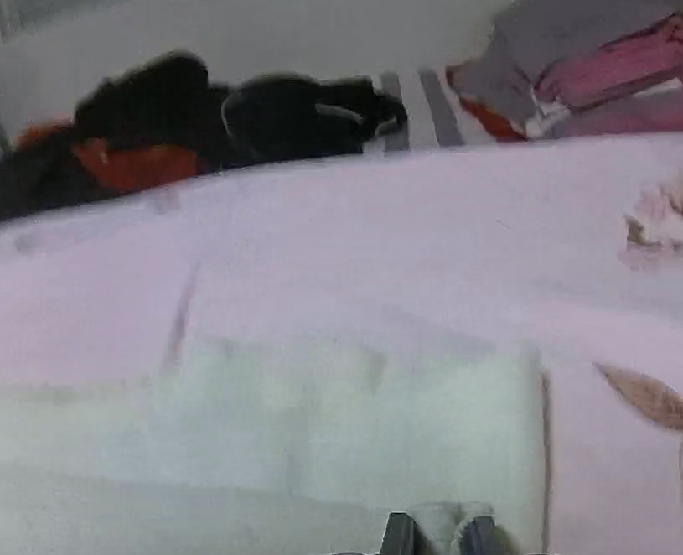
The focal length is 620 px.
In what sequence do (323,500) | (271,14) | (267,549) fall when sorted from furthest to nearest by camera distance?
(271,14), (323,500), (267,549)

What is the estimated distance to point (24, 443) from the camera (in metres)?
0.222

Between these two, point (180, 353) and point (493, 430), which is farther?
point (180, 353)

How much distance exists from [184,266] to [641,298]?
0.220 metres

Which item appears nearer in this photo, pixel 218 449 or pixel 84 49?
pixel 218 449

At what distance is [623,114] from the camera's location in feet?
3.451

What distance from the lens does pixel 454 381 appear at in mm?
212

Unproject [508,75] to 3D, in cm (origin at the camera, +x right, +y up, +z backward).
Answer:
(36.5, 47.3, -135.3)

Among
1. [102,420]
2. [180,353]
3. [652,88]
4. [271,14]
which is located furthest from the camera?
[271,14]

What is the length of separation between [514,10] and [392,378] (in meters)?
1.506

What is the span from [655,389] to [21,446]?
9.70 inches

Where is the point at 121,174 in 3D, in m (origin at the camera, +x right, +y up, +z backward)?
(-0.403, 0.195, -1.085)

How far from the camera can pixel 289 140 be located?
1119 mm

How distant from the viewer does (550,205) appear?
0.320m

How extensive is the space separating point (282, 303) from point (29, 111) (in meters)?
1.914

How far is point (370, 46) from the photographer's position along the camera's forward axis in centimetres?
175.5

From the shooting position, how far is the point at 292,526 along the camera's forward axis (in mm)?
155

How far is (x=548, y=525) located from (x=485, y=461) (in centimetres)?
2.8

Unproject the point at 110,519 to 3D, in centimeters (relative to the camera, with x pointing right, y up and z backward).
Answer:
(-7.6, -7.3, -17.9)

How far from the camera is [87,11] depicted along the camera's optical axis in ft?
5.542

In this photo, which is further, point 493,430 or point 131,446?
point 131,446

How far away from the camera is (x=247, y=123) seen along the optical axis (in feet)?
3.716

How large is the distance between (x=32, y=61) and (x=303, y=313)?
6.272 ft
